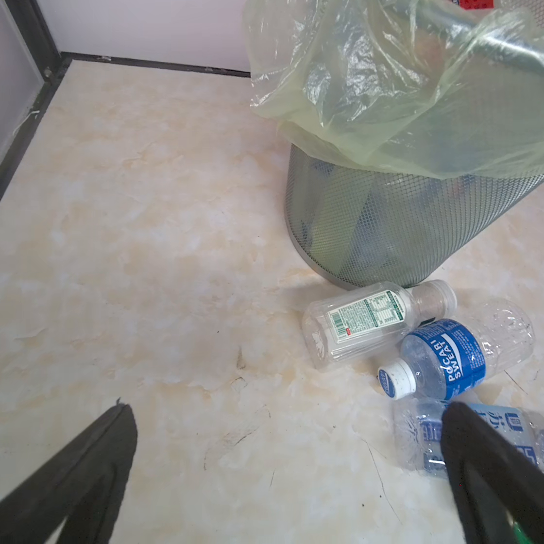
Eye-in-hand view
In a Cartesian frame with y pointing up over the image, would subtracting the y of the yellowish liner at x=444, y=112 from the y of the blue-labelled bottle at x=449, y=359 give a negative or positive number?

negative

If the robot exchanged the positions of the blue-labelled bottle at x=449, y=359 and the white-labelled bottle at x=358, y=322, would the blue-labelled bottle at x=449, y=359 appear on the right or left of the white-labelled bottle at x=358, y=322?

left

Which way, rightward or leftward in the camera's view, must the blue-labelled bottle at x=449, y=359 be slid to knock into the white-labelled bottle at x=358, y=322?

leftward

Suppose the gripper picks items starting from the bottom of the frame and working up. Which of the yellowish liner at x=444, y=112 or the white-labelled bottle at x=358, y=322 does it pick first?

the white-labelled bottle

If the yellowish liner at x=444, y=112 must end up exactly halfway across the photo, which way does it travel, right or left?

left

